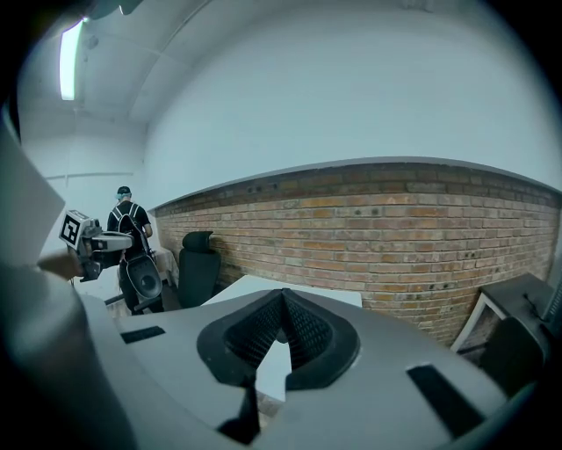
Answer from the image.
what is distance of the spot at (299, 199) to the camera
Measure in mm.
Around 732 millimeters.
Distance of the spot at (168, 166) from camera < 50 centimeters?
no
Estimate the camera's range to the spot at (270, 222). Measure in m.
Close to 0.835 meters.
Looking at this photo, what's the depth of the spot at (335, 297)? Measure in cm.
That's 65.4 centimeters.
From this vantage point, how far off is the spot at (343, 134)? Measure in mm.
That's 453 millimeters.
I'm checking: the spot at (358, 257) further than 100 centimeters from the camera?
no
